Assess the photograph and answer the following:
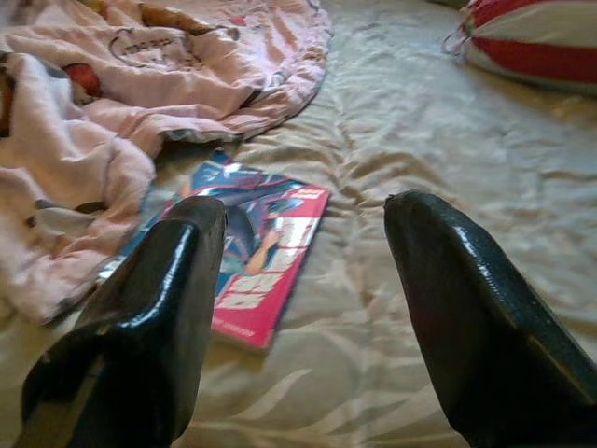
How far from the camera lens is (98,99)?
1.591 feet

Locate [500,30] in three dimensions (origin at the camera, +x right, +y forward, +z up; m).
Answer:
(0.405, 0.729, 0.369)

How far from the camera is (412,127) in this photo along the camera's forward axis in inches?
23.13

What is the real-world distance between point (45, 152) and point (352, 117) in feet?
1.348

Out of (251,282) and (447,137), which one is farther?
(447,137)

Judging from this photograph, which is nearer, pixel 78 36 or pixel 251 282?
pixel 251 282

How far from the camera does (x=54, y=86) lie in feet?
1.364

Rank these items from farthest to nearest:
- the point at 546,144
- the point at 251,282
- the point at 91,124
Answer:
the point at 546,144, the point at 91,124, the point at 251,282

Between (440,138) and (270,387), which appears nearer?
(270,387)

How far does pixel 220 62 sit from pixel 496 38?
0.549 meters

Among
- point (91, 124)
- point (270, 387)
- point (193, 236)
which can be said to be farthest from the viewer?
point (91, 124)

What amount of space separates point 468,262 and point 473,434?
32 mm

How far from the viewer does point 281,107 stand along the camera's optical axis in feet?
1.772

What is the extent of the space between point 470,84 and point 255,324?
0.696 meters

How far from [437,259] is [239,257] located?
281 millimetres

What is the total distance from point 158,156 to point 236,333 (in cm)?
24.2

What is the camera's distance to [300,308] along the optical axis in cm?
31.6

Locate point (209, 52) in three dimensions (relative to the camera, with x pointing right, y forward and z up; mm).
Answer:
(-142, 627, 278)

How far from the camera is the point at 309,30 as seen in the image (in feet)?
2.715

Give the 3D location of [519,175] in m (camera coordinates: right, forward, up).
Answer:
(0.315, 0.520, 0.060)

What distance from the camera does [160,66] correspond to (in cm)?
58.8

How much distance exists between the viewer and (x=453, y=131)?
1.960 feet

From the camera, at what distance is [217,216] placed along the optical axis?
89 millimetres
